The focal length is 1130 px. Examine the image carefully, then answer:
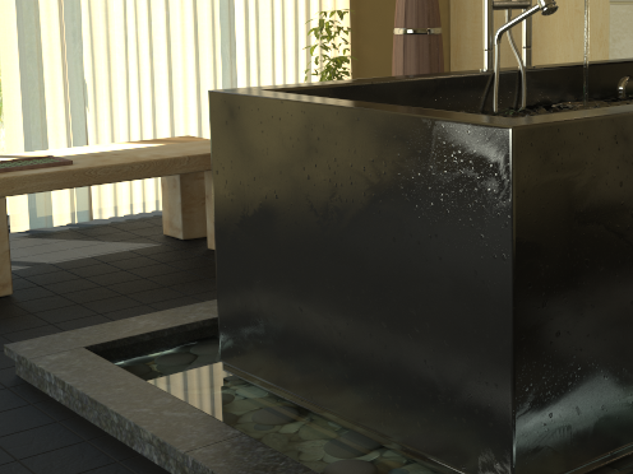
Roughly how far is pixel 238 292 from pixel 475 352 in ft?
2.83

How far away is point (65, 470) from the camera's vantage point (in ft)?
8.16

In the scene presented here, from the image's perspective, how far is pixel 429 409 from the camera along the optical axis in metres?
2.31

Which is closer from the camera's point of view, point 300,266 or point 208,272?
point 300,266

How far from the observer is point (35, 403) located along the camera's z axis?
290 cm

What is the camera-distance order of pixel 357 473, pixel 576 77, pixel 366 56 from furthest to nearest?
pixel 366 56
pixel 576 77
pixel 357 473

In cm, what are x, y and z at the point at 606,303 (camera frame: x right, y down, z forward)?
(58, 13, 222)

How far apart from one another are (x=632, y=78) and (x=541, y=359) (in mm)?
1785

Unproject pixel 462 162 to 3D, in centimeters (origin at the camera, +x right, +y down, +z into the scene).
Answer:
(27, -14, 211)

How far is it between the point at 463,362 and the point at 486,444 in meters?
0.16

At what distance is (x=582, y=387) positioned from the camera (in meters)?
2.21

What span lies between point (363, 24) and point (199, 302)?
8.03ft

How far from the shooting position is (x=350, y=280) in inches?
97.2

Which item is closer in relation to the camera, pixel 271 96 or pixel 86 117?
pixel 271 96

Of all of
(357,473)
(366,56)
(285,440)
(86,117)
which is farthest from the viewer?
(366,56)

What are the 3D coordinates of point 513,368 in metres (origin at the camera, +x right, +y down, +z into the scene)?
(0.37, 0.25, 2.09)

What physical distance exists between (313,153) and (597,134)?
668 millimetres

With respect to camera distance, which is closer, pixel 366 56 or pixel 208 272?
pixel 208 272

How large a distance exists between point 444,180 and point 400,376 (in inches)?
18.0

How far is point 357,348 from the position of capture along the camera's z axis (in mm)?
2483

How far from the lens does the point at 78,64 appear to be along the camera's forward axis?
4.86 metres

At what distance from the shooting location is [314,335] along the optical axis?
2.62 metres

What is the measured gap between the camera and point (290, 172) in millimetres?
2597
